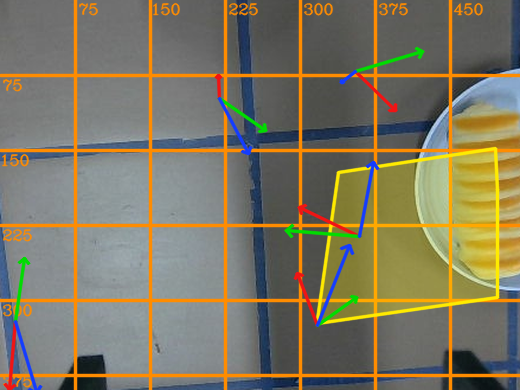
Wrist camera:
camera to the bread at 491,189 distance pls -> 0.476 metres
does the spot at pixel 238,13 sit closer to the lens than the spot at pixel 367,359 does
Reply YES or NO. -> YES
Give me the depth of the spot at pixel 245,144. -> 0.497 metres
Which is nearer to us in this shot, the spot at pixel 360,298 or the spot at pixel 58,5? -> The spot at pixel 58,5
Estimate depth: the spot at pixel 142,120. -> 0.485 metres
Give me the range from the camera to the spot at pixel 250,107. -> 0.491 metres
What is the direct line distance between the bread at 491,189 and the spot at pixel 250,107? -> 0.217 metres
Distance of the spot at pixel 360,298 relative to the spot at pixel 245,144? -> 0.183 metres
